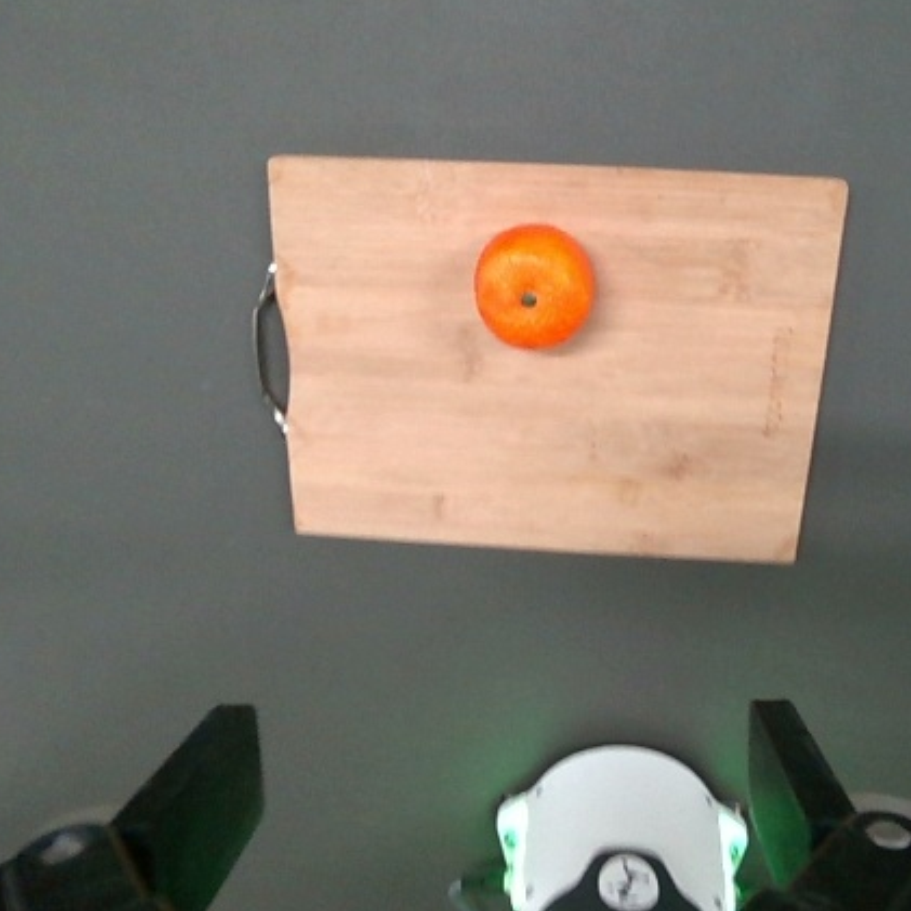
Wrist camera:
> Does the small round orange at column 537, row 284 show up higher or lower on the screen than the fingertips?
higher
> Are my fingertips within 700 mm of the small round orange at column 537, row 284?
yes
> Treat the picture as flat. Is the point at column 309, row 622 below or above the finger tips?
above
